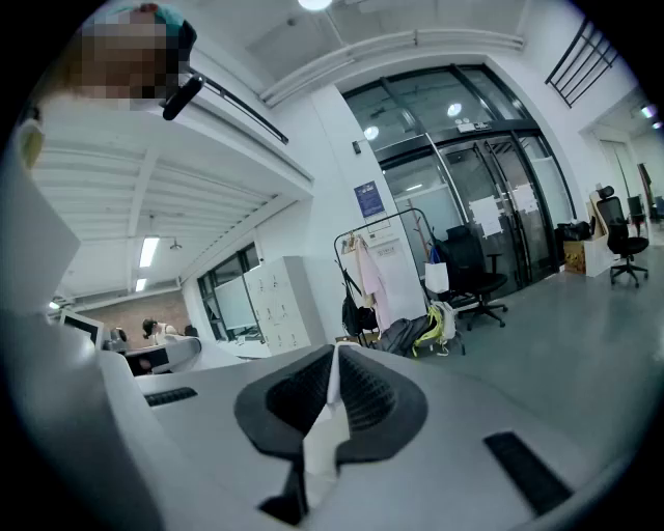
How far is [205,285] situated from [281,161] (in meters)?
4.74

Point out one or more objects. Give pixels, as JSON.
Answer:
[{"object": "office chair", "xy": [472, 274]}, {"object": "cloth", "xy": [323, 437]}]

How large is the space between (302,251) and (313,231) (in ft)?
1.20

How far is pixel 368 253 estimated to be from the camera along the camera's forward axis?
180.7 centimetres

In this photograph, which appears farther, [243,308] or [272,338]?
[243,308]

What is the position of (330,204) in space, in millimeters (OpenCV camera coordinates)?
(-96, -922, 2212)

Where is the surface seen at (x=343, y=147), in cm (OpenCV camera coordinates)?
(10.5, -181.3, 203.6)

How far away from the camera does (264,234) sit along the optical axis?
2689 mm

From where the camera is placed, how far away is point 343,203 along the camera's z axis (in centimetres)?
214.0

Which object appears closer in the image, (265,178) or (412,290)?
(265,178)

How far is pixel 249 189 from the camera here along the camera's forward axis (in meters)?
1.96

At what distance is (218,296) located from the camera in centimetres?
393.5

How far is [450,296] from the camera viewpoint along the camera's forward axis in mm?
1417

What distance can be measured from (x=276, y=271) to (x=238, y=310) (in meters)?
2.58

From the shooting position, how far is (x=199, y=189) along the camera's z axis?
1449 millimetres

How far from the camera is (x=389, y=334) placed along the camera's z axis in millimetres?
1610

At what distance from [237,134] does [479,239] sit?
3225 millimetres

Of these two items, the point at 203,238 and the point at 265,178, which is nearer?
the point at 265,178
